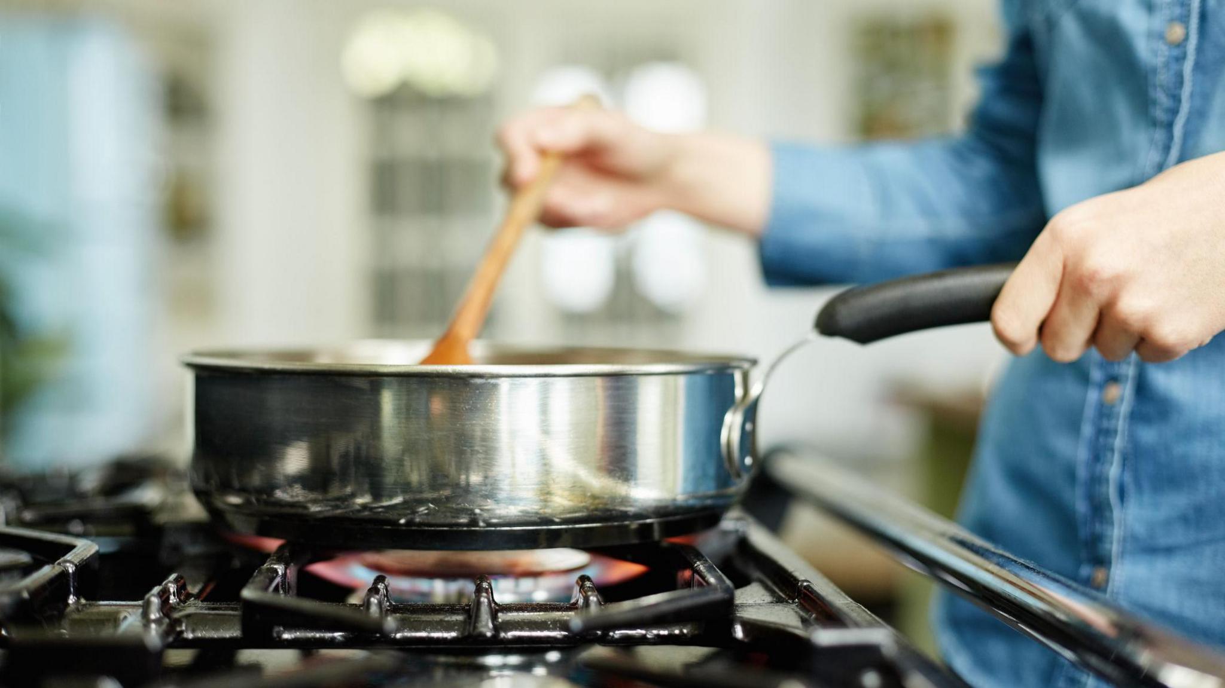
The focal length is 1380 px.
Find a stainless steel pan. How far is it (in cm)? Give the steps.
Location: (502, 431)
Endpoints: (196, 474), (986, 315)
Apparent size = sqrt((986 - 196)**2 + (474 - 315)**2) = 806 px
Real size ~ 32.4 cm
Depth = focal length * real size / apparent size = 1380 * 32.4 / 806 = 55.5 cm
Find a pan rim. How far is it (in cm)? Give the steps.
Location: (399, 369)
Endpoints: (179, 359), (752, 364)
Apparent size = sqrt((752 - 179)**2 + (364 - 359)**2) = 573 px
Real size ~ 23.9 cm
Depth = focal length * real size / apparent size = 1380 * 23.9 / 573 = 57.6 cm
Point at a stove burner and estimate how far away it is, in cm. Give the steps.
Location: (473, 565)
Endpoints: (307, 569), (645, 569)
Apparent size = 645 - 307 = 338 px
Real size ~ 14.8 cm
Depth = focal length * real size / apparent size = 1380 * 14.8 / 338 = 60.4 cm
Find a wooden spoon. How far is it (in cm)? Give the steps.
Location: (497, 262)
Endpoints: (441, 365), (585, 95)
Apparent size = sqrt((585 - 441)**2 + (365 - 95)**2) = 306 px
Real size ~ 16.5 cm
Depth = focal length * real size / apparent size = 1380 * 16.5 / 306 = 74.4 cm
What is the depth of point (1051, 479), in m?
0.72
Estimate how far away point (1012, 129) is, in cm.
84.4
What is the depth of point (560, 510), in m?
0.55
